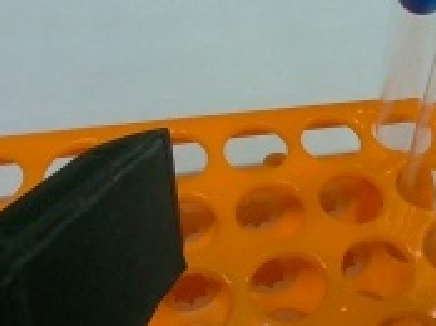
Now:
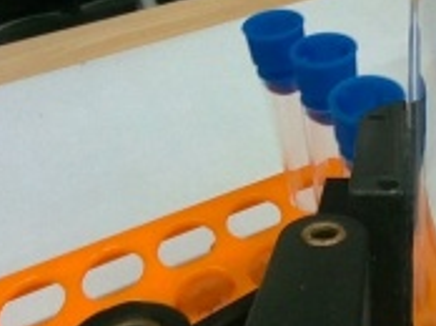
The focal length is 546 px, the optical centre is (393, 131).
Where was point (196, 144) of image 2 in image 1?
[259, 49]
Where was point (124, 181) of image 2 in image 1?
[178, 67]
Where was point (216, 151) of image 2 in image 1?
[279, 62]
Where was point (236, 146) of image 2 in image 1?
[300, 62]
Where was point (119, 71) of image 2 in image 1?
out of view
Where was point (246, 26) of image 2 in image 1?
out of view
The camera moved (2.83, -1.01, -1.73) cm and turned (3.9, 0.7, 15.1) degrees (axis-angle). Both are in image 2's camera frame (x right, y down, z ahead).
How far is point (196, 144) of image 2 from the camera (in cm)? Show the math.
Same point in image 1: (259, 49)
Lens distortion: small
With the camera's turn undone = (259, 49) rotated by (-3.9, -0.7, -15.1) degrees = (241, 124)
Parallax in x = 241 - 196 = 45 px
Pixels from centre = 241 - 393 = -152 px
Depth = (focal length · move right - pixels from centre · move ahead) / parallax = (546 · 2.83 - (-152) · (-1.73)) / 45 = (1545.18 - 262.96) / 45 = 1282.22 / 45 = 28.5 cm
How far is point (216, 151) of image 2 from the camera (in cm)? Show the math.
Same point in image 1: (279, 62)
Lens distortion: small
With the camera's turn undone = (279, 62) rotated by (-3.9, -0.7, -15.1) degrees = (263, 132)
Parallax in x = 263 - 216 = 47 px
Pixels from centre = 263 - 393 = -130 px
Depth = (focal length · move right - pixels from centre · move ahead) / parallax = (546 · 2.83 - (-130) · (-1.73)) / 47 = (1545.18 - 224.9) / 47 = 1320.28 / 47 = 28.1 cm
